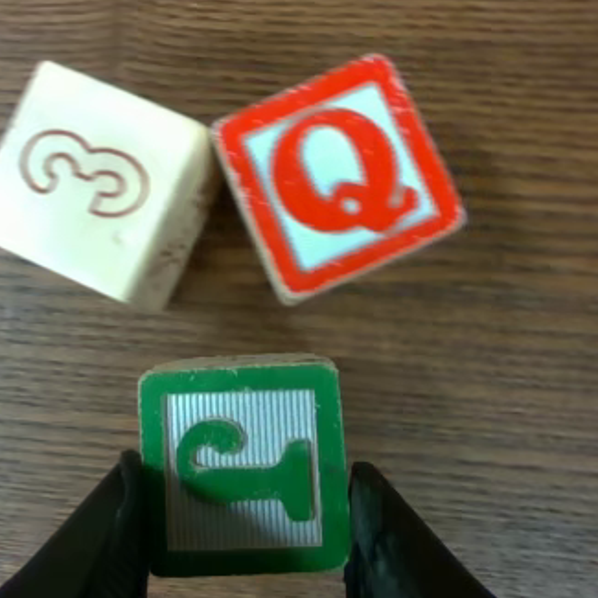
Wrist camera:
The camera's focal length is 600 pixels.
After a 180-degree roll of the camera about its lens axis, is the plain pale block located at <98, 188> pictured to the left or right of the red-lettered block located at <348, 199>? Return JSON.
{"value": "right"}
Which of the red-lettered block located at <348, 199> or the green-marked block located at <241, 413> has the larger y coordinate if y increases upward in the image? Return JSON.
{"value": "the red-lettered block"}
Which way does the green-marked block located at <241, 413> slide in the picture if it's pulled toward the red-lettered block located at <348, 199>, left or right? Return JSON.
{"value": "right"}
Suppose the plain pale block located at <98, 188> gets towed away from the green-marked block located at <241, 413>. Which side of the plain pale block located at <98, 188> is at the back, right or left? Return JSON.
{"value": "right"}
